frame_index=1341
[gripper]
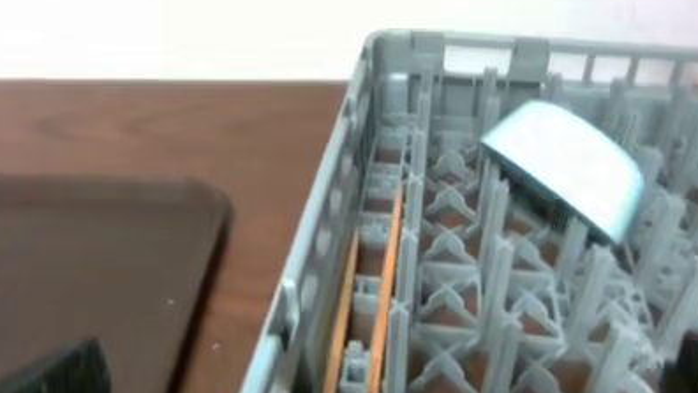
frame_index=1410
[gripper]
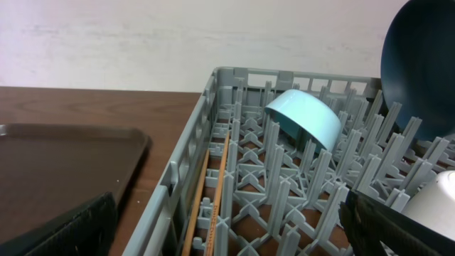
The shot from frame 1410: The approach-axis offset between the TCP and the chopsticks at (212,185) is 19 cm.
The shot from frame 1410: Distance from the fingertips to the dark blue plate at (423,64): 44 cm.
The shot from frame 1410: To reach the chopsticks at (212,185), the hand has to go left.
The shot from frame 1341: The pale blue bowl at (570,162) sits 28 cm from the gripper's fingertips.
